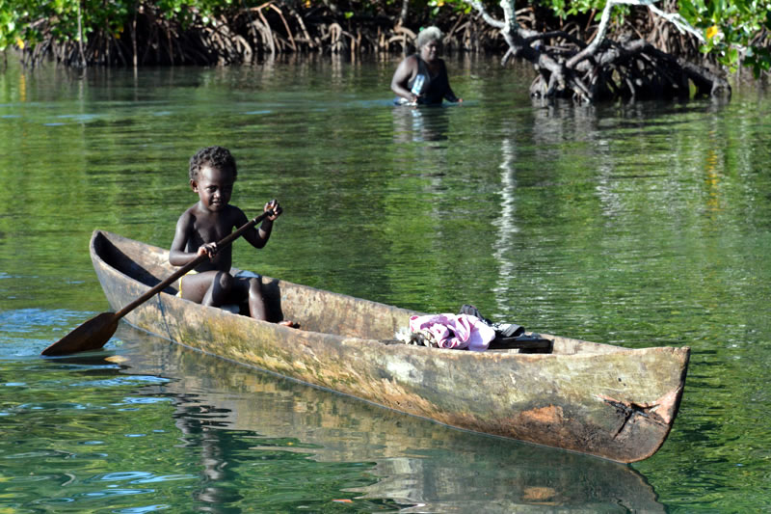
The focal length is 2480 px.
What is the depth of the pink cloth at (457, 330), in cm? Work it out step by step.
Opposite edges: (408, 327), (495, 333)
Actual size ≈ 37.6 cm
Size in the image = sqrt((495 - 408)^2 + (333 - 327)^2) = 87 px
Depth = focal length * actual size / size in the image = 2480 * 37.6 / 87 = 1071.8 cm
